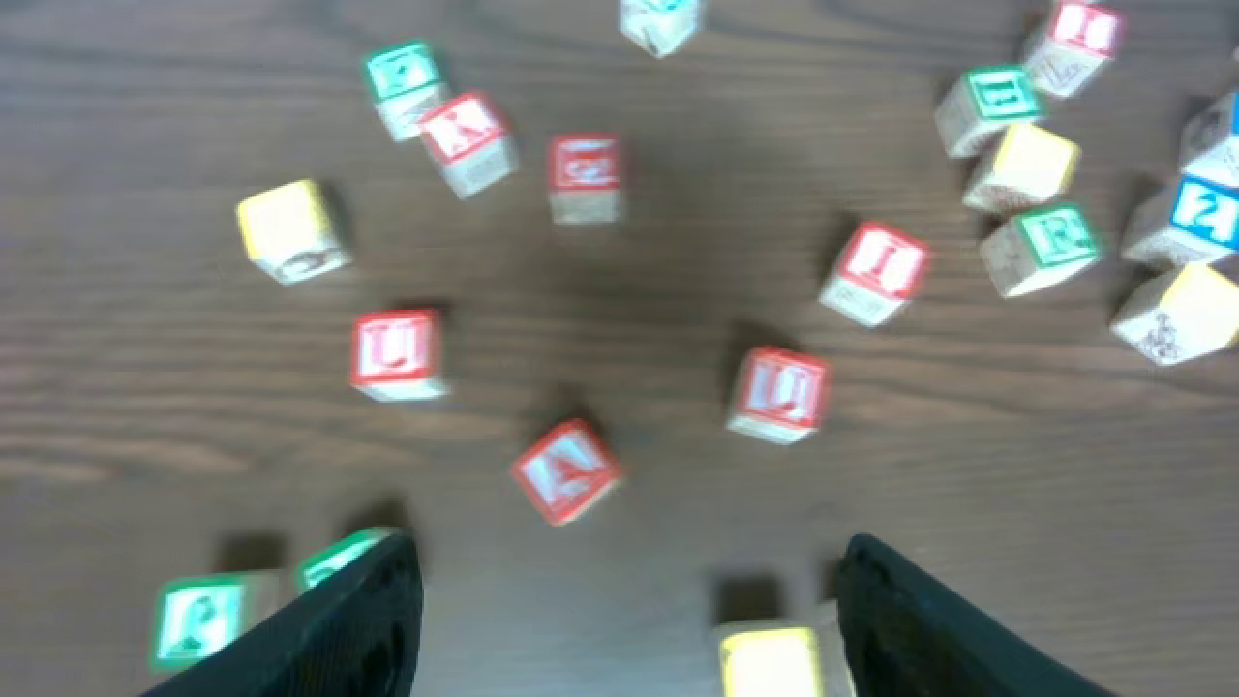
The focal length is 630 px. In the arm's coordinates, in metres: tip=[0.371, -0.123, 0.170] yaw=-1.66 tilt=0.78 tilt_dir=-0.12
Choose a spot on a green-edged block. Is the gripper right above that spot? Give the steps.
Green-edged block: pixel (401, 70)
Going straight down, the gripper lands at: (606, 563)
Offset right in the picture ≈ -0.102 m
Offset up in the picture ≈ 0.222 m
Picture right, in the arm's axes = (cos(yaw), sin(yaw)) = (cos(-1.66), sin(-1.66)) = (-0.089, -0.996)
Picture up, in the arm's axes = (-sin(yaw), cos(yaw)) = (0.996, -0.089)
Move = offset right × picture right + offset up × picture up = -0.102 × (-0.089, -0.996) + 0.222 × (0.996, -0.089) = (0.230, 0.082) m
Target = tip + move = (0.371, -0.123) + (0.230, 0.082) = (0.601, -0.041) m
Distance to move = √(0.230² + 0.082²) = 0.244 m
Lined up (within 0.02 m)? 0.244 ≥ 0.02, so no
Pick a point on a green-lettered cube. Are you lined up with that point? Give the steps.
Green-lettered cube: pixel (992, 99)
Going straight down, the gripper lands at: (606, 563)
Offset right in the picture ≈ 0.180 m
Offset up in the picture ≈ 0.210 m
Picture right, in the arm's axes = (cos(yaw), sin(yaw)) = (cos(-1.66), sin(-1.66)) = (-0.089, -0.996)
Picture up, in the arm's axes = (-sin(yaw), cos(yaw)) = (0.996, -0.089)
Move = offset right × picture right + offset up × picture up = 0.180 × (-0.089, -0.996) + 0.210 × (0.996, -0.089) = (0.193, -0.198) m
Target = tip + move = (0.371, -0.123) + (0.193, -0.198) = (0.564, -0.321) m
Distance to move = √(0.193² + (-0.198)²) = 0.277 m
Lined up (within 0.02 m)? 0.277 ≥ 0.02, so no
